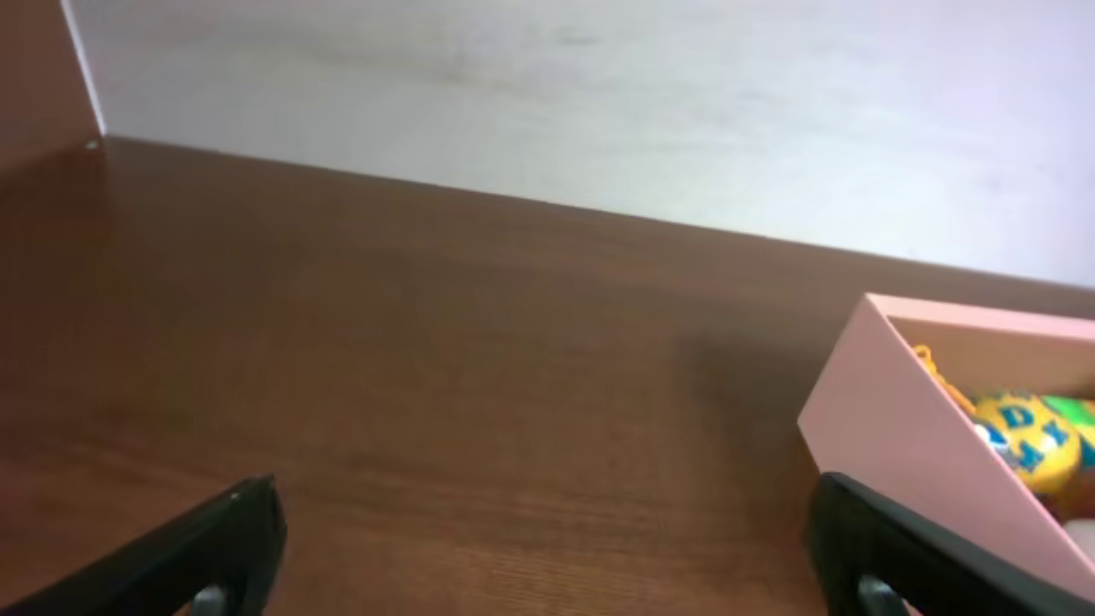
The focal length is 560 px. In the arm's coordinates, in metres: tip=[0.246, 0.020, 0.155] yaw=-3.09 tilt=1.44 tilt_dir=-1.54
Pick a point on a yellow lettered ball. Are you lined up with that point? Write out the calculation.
Yellow lettered ball: pixel (1035, 435)
Where the gripper would land, going straight down: below the image
Error right in the image ≈ 0.280 m
Error up in the image ≈ 0.151 m
Image right, in the arm's axes = (cos(yaw), sin(yaw)) = (cos(-3.09), sin(-3.09)) = (-0.999, -0.052)
Image up, in the arm's axes = (-sin(yaw), cos(yaw)) = (0.052, -0.999)
Move = error right × image right + error up × image up = 0.280 × (-0.999, -0.052) + 0.151 × (0.052, -0.999) = (-0.272, -0.165) m
Target = tip + move = (0.246, 0.020) + (-0.272, -0.165) = (-0.026, -0.145) m
Distance to move = √((-0.272)² + (-0.165)²) = 0.318 m
Lined up (within 0.02 m)? 0.318 ≥ 0.02, so no
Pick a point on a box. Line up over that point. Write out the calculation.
Box: pixel (887, 430)
Where the gripper would land, going straight down: below the image
Error right in the image ≈ 0.190 m
Error up in the image ≈ 0.143 m
Image right, in the arm's axes = (cos(yaw), sin(yaw)) = (cos(-3.09), sin(-3.09)) = (-0.999, -0.052)
Image up, in the arm's axes = (-sin(yaw), cos(yaw)) = (0.052, -0.999)
Move = error right × image right + error up × image up = 0.190 × (-0.999, -0.052) + 0.143 × (0.052, -0.999) = (-0.182, -0.153) m
Target = tip + move = (0.246, 0.020) + (-0.182, -0.153) = (0.064, -0.133) m
Distance to move = √((-0.182)² + (-0.153)²) = 0.238 m
Lined up before the move (within 0.02 m)? 0.238 ≥ 0.02, so no
